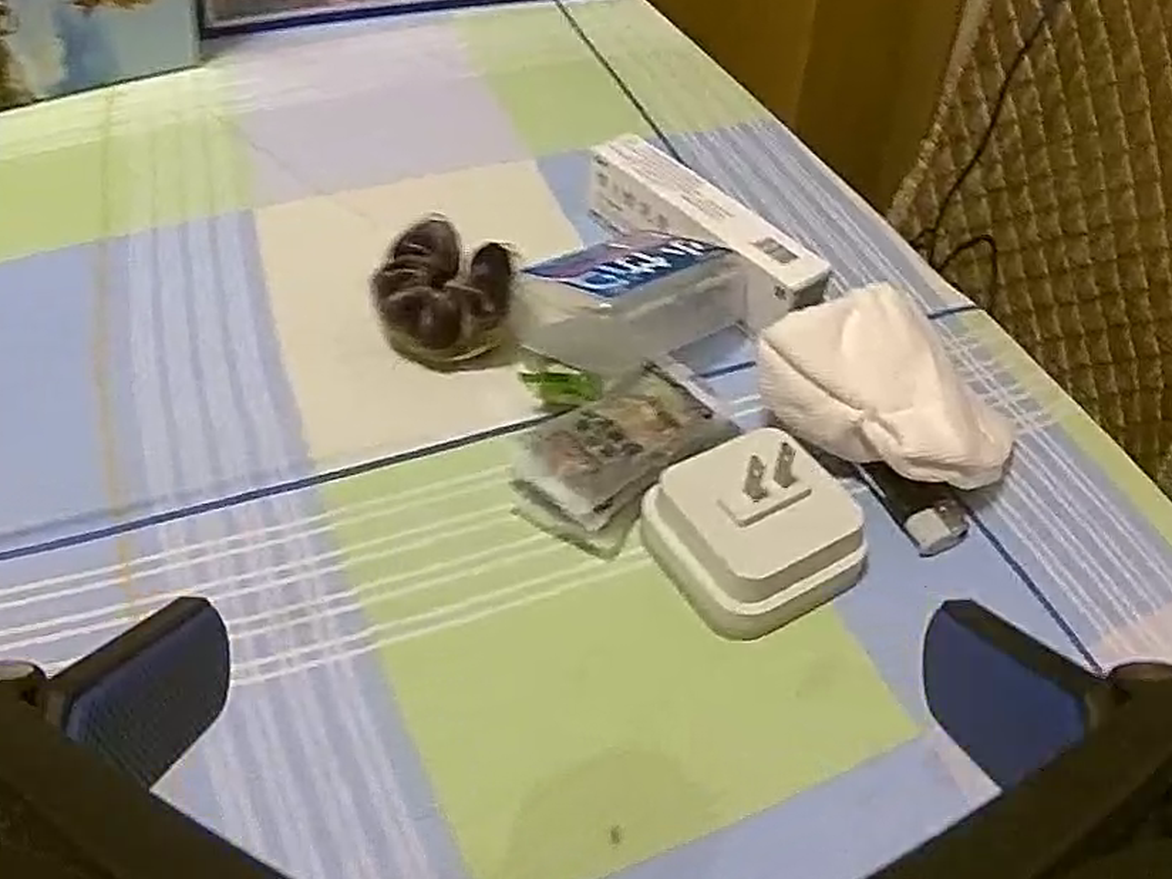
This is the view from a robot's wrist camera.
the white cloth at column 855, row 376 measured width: 8.0cm
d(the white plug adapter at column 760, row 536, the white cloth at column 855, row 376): 7.6cm
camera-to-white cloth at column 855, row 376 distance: 38.2cm
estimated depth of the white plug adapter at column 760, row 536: 34.4cm
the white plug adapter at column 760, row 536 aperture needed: 6.6cm
